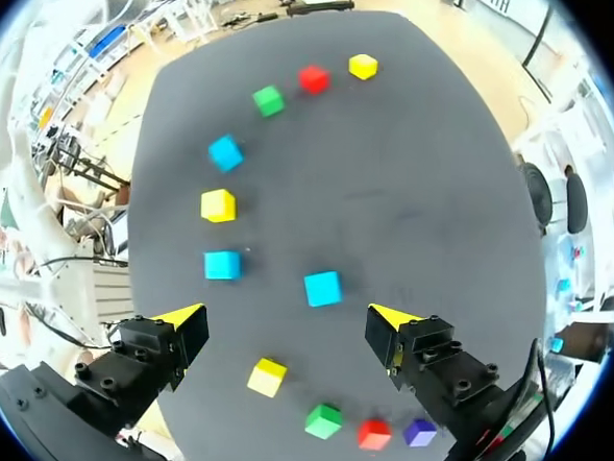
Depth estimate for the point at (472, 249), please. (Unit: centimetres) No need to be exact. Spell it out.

twenty-two centimetres

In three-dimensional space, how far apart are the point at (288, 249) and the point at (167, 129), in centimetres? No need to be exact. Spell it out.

thirty-two centimetres

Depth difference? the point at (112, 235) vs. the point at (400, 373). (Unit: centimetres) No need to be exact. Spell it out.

seventy centimetres

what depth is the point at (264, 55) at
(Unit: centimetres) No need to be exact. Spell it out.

thirty-two centimetres

